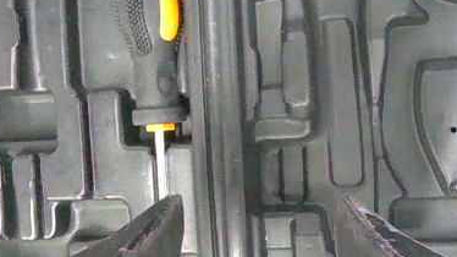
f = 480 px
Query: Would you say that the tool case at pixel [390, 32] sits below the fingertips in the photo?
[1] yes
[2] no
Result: 2
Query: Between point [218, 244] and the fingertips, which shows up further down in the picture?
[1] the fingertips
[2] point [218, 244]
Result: 2
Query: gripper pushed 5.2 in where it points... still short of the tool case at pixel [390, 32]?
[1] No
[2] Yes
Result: 1
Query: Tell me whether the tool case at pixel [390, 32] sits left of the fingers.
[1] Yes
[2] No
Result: 2
